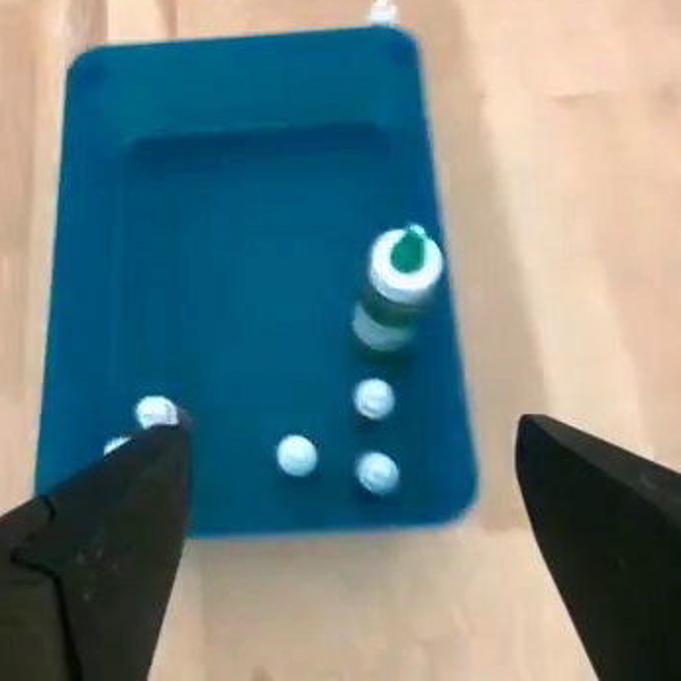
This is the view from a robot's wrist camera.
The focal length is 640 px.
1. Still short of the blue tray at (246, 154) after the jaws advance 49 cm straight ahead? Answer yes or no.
no
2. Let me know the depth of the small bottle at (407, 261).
25.1 cm
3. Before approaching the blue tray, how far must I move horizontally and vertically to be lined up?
left 4.1 cm, up 2.1 cm
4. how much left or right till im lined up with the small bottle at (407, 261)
right 3.4 cm
